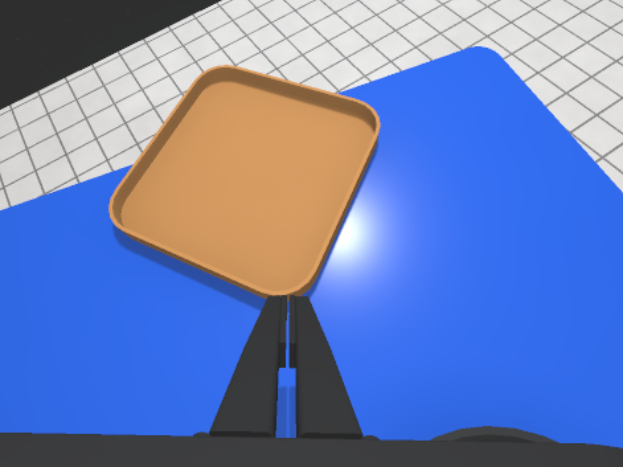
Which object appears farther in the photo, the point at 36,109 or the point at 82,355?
the point at 36,109

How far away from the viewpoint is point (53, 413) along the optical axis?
19.2cm

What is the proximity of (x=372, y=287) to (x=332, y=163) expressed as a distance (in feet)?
0.280

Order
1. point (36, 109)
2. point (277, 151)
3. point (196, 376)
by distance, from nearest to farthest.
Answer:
point (196, 376) < point (277, 151) < point (36, 109)

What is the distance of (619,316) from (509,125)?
129 mm

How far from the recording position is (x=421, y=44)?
291 mm

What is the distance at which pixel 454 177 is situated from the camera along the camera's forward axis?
0.241 m

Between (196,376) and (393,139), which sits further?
(393,139)

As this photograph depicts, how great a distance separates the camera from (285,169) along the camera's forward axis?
246 mm

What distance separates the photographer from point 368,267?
21.9 cm

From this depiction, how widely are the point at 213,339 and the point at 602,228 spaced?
22.8 centimetres

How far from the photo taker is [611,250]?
218 mm

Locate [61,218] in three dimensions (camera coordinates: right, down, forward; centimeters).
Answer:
(-16.7, -1.0, 24.1)

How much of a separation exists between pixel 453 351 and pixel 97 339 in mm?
195

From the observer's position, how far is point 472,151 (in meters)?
0.249

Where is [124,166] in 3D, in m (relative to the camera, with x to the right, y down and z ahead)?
(-0.132, -0.048, 0.257)

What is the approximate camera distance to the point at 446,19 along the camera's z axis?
11.87 inches
